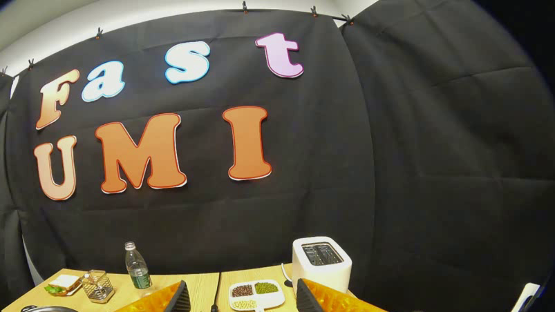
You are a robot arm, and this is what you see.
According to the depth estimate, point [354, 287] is 33.8 inches from the camera.
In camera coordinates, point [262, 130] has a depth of 34.0 inches.
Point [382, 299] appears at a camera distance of 28.7 inches.
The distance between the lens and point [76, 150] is 25.9 inches.
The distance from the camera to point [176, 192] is 29.6 inches.
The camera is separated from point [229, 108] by 33.4 inches.
